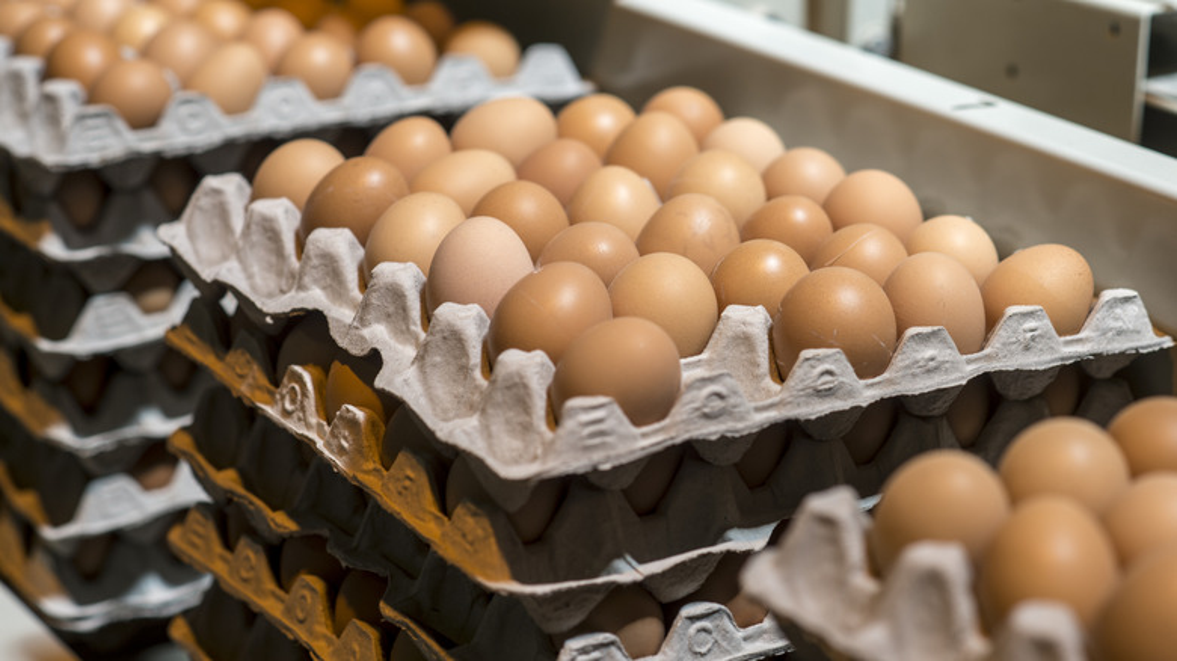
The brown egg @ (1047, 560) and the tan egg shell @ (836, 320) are 0.21 metres apart.
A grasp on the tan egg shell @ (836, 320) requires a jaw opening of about 0.04 metres.
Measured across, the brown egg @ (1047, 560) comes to 0.04 metres.
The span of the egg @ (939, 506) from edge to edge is 0.04 metres.
